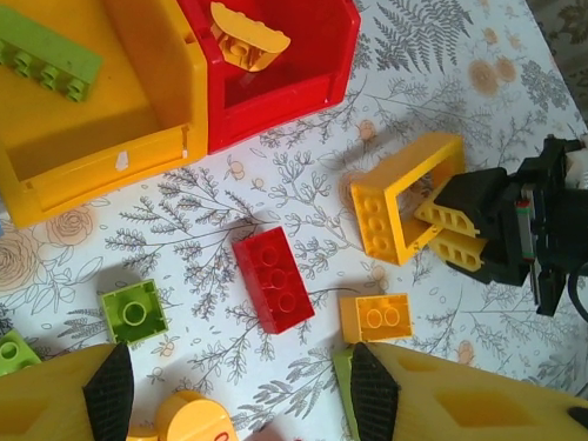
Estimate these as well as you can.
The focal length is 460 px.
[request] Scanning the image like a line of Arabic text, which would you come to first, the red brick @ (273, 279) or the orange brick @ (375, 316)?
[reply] The orange brick.
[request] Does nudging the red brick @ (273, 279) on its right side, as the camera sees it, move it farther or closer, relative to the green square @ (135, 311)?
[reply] Closer.
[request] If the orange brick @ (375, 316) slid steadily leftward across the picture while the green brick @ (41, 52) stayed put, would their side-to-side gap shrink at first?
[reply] Yes.
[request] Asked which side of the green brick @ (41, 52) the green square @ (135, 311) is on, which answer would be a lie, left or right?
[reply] Left.
